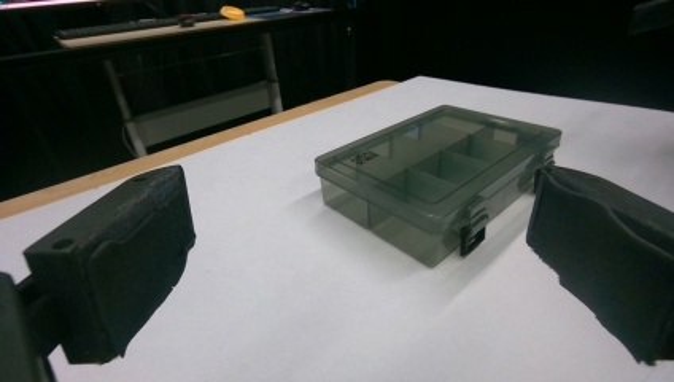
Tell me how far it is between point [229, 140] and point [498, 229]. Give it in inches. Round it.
16
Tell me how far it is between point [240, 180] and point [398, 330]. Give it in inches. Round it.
10
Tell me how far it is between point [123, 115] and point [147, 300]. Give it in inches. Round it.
69
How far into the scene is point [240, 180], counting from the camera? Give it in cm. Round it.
38
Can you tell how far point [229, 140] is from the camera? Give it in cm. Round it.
53
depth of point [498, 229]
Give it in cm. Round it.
28
